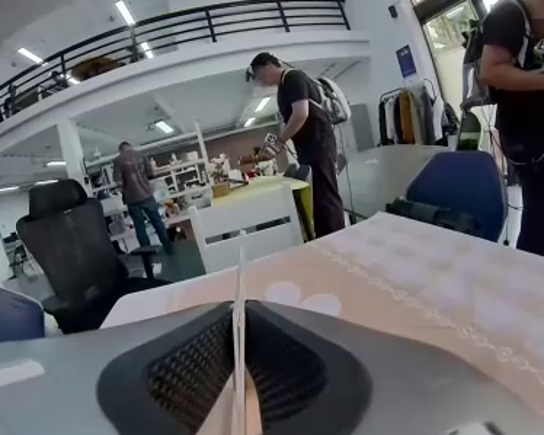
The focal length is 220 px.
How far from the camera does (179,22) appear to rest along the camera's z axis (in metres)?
2.52

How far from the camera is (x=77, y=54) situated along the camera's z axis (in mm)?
2263

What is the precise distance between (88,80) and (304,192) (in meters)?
3.47

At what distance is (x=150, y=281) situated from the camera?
46.27 inches

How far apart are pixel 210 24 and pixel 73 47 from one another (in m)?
2.39

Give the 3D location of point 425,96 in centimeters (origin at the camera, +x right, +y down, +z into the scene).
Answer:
(213.4, -156.5, 245.5)

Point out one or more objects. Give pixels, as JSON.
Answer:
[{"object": "card", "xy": [242, 309]}]

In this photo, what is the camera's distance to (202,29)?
105.52 inches

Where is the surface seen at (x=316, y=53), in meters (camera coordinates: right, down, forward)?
(0.795, -2.651, 3.023)

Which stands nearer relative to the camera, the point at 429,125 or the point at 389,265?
the point at 389,265

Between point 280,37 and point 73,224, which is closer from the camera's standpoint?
point 73,224

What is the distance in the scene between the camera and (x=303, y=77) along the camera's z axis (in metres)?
1.41

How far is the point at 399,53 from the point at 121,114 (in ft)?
17.14

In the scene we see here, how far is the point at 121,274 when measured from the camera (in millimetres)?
1171

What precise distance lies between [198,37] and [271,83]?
2.40m

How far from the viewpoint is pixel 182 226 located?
11.940 feet

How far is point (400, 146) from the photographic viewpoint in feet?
8.45

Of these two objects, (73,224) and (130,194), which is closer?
(73,224)
